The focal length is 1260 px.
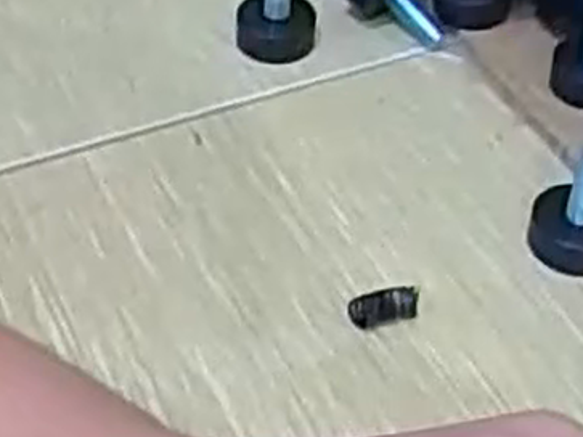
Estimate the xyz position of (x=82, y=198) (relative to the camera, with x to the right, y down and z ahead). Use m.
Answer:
(-0.057, -0.006, 0.344)

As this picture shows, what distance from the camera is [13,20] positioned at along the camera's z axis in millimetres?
404

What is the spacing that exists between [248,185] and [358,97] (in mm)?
52

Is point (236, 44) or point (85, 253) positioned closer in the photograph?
point (85, 253)

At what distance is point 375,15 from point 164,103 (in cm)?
7.7

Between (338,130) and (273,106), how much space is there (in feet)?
0.071

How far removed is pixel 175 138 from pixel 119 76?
0.035 meters

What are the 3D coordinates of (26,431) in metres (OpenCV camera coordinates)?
(-0.044, 0.035, 0.211)

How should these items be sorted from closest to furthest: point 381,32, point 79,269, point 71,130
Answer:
point 79,269 < point 71,130 < point 381,32

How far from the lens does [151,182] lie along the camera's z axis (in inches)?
13.75

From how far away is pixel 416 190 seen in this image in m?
0.346

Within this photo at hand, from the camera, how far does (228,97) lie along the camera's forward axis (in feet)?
1.238

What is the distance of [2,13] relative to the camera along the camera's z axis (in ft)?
1.336

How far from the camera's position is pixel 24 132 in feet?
1.182

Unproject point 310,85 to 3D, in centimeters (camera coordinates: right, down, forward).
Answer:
(0.6, -4.1, 38.4)

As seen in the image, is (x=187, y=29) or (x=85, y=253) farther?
(x=187, y=29)

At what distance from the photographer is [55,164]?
1.155ft

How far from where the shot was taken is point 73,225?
1.107ft

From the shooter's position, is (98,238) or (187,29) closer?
(98,238)

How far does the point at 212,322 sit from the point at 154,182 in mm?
51

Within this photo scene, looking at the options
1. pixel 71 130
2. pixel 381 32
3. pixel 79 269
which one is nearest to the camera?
pixel 79 269

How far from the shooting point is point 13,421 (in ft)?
0.698

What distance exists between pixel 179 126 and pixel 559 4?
12.5 centimetres
